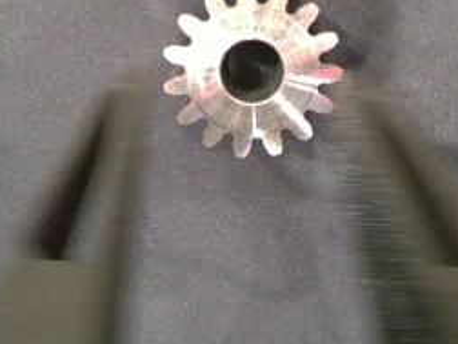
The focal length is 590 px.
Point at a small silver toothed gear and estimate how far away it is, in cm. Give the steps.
Position in the image: (253, 68)
Endpoints: (189, 100), (319, 35)
Size in pixels = sqrt((319 - 189)**2 + (100 - 35)**2) = 145 px
Actual size ~ 3.5 cm
Depth = focal length * actual size / size in pixels = 590 * 3.5 / 145 = 14.2 cm
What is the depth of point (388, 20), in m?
0.158
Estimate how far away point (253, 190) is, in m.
0.171
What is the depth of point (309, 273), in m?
0.176
